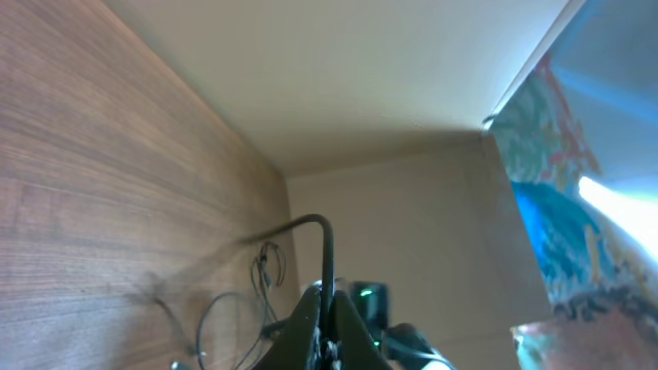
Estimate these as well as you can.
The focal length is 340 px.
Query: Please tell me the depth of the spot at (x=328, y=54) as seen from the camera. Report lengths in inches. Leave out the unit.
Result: 26
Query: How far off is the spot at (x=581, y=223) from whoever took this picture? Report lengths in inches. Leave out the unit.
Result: 100
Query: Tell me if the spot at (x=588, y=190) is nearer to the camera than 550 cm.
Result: yes
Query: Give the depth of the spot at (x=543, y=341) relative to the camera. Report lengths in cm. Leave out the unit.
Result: 241
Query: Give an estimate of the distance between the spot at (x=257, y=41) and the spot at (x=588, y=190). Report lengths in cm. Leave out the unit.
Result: 294
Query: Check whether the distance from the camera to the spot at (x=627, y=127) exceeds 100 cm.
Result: yes
